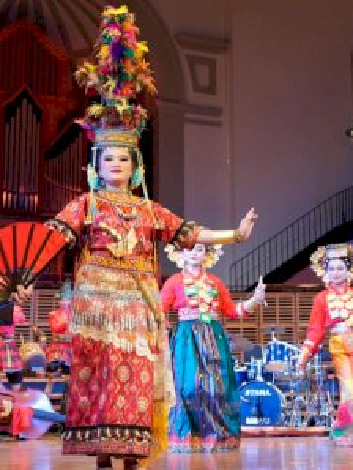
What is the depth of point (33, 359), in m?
8.773
